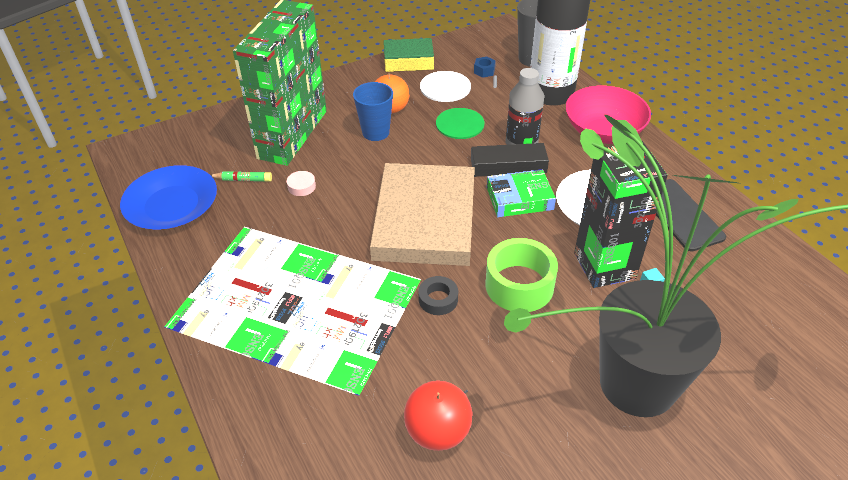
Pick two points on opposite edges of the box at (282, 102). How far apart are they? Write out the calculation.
True span ≈ 24.3 cm
Opposite edges: (271, 11), (290, 161)
Span in the image = sqrt((290 - 271)^2 + (161 - 11)^2) = 151 px
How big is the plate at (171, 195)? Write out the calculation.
True span ≈ 14.9 cm
Opposite edges: (121, 210), (215, 183)
Span in the image = sqrt((215 - 121)^2 + (210 - 183)^2) = 98 px
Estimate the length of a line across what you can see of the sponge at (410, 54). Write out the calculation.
True span ≈ 9.5 cm
Opposite edges: (384, 56), (433, 53)
Span in the image = sqrt((433 - 384)^2 + (56 - 53)^2) = 49 px
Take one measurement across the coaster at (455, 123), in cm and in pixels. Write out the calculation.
True span ≈ 8.4 cm
Opposite edges: (436, 123), (483, 123)
Span in the image = 483 - 436 = 47 px
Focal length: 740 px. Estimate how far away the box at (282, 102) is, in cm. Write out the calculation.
Depth = focal length * true span / span in the image = 740 * 24.3 / 151 = 119.1 cm
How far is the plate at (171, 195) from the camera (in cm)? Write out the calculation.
Depth = focal length * true span / span in the image = 740 * 14.9 / 98 = 112.5 cm
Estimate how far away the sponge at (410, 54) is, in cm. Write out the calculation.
Depth = focal length * true span / span in the image = 740 * 9.5 / 49 = 143.5 cm
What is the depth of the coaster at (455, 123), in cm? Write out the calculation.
Depth = focal length * true span / span in the image = 740 * 8.4 / 47 = 132.3 cm
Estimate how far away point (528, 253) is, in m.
1.06
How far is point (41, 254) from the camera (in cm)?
210.5
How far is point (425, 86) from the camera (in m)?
1.40
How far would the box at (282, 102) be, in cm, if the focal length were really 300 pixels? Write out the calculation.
Depth = focal length * true span / span in the image = 300 * 24.3 / 151 = 48.3 cm
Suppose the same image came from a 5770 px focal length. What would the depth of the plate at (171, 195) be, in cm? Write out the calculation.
Depth = focal length * true span / span in the image = 5770 * 14.9 / 98 = 877.3 cm
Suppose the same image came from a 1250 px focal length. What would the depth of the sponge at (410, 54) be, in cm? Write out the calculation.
Depth = focal length * true span / span in the image = 1250 * 9.5 / 49 = 242.3 cm
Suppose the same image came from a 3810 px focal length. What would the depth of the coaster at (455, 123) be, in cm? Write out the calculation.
Depth = focal length * true span / span in the image = 3810 * 8.4 / 47 = 680.9 cm
